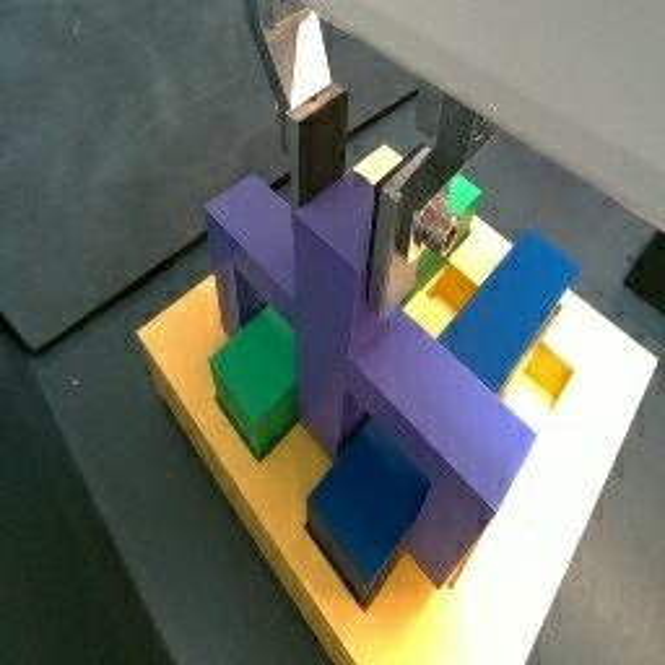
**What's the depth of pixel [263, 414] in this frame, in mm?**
190 millimeters.

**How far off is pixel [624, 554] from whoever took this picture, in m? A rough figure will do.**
0.25 meters.

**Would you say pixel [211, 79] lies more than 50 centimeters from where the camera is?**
No.

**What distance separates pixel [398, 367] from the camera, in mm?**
153 millimeters.

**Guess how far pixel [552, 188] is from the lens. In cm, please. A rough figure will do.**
43 centimeters.

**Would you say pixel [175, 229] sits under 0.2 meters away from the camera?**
No.

